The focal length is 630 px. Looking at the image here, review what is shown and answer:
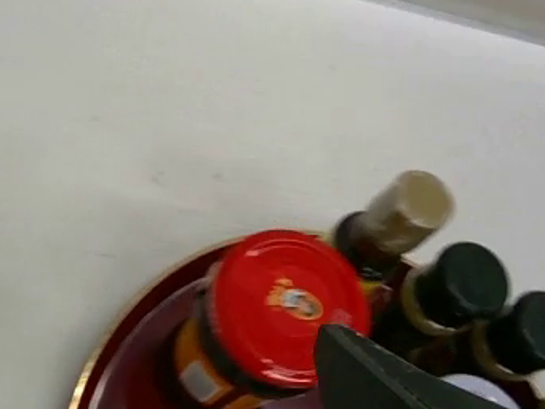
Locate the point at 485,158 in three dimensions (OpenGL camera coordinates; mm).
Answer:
(162, 34, -525)

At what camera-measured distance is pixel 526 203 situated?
51.8 cm

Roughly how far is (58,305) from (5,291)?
32 mm

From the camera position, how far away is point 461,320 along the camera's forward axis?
32.5 centimetres

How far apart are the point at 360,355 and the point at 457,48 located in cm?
49.9

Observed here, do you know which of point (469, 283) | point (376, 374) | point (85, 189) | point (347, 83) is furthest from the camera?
point (347, 83)

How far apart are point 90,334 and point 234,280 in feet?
0.480

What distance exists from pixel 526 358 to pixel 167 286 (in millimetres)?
191

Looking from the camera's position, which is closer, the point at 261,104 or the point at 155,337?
the point at 155,337

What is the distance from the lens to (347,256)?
30.5 cm

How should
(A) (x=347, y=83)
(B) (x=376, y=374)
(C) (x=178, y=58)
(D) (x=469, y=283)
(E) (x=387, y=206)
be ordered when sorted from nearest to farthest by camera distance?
(B) (x=376, y=374) < (E) (x=387, y=206) < (D) (x=469, y=283) < (C) (x=178, y=58) < (A) (x=347, y=83)

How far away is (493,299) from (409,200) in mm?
87

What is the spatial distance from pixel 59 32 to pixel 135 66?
59mm

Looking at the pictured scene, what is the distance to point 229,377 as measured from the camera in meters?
0.254

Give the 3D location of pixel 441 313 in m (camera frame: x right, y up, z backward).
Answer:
(0.084, -0.056, -0.328)

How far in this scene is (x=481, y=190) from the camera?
0.508 meters

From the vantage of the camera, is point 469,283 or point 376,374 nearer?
point 376,374

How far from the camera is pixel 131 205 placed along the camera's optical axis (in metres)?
0.399

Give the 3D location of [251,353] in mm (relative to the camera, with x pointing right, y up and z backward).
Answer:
(-8, -57, -235)

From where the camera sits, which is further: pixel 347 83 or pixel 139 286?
pixel 347 83

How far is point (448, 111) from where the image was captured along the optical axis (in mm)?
536

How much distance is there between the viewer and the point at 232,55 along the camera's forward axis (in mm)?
487

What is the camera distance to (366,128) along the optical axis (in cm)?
49.8
